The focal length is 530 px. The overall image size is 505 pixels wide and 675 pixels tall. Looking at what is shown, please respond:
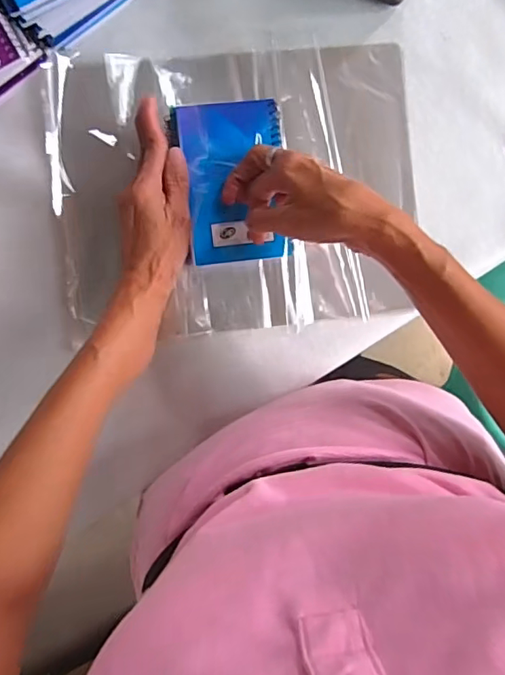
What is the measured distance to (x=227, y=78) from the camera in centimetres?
48.0

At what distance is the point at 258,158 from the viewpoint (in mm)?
400

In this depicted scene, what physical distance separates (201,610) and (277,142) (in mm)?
341

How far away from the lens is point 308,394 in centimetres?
42.1

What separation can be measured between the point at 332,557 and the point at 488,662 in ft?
0.238

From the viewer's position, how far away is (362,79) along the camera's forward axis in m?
0.477

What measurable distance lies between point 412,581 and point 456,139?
42.2cm

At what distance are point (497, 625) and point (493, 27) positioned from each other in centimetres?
53.3

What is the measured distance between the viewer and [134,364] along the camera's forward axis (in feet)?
1.306

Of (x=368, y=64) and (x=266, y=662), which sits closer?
(x=266, y=662)

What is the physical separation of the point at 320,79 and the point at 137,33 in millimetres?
180

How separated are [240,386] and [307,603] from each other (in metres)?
0.304

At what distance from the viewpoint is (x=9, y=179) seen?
481mm

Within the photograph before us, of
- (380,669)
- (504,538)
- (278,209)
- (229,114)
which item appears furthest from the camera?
(229,114)

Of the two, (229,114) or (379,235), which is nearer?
(379,235)

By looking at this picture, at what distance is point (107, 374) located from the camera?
14.95 inches

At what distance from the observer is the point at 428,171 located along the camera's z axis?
0.496 meters

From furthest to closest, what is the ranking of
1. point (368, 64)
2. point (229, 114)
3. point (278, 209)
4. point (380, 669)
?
point (368, 64)
point (229, 114)
point (278, 209)
point (380, 669)

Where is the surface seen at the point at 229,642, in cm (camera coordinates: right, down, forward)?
(-0.8, 11.0, 21.0)

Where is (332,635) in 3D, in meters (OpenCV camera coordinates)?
(0.030, 0.107, 0.208)

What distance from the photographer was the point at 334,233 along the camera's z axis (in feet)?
1.130

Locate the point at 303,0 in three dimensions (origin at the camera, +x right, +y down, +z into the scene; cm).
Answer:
(4.8, -32.2, 47.3)
